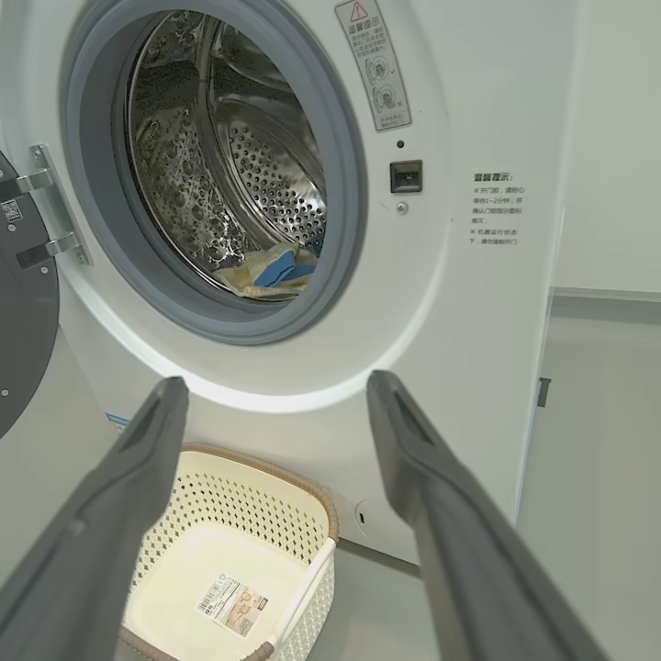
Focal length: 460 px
> Down or up in the picture: which way must the label sticker go to end up at the washing machine at (225, 184)?
up
> Hey, in this wrist-cam shot, is the cream basket at (245, 529) down or up from the washing machine at (225, 184)?
down
> which direction does the washing machine at (225, 184) have to move sideways to be centered in the pic?
right
